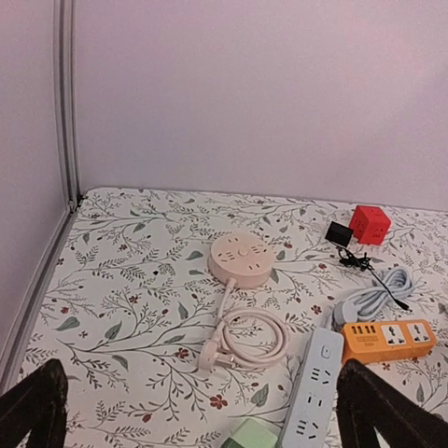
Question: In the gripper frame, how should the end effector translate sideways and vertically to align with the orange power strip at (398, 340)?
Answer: 266 mm right, 212 mm down

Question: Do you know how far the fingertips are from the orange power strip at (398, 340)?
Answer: 391 mm

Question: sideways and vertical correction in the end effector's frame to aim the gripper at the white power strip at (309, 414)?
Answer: 111 mm right, 213 mm down

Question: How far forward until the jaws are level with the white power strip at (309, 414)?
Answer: 103 mm

